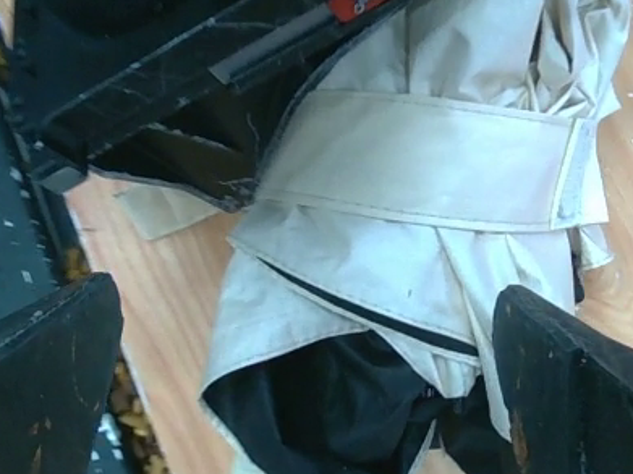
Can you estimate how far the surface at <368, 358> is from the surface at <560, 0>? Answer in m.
approx 0.10m
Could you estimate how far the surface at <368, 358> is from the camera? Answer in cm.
About 18cm from the camera.
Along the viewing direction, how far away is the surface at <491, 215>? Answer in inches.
The camera is 7in from the surface at <491, 215>.
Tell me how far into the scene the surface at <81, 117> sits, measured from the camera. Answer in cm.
I'd say 14cm.
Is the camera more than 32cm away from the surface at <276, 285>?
No.
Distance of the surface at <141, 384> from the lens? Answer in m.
Around 0.24m.
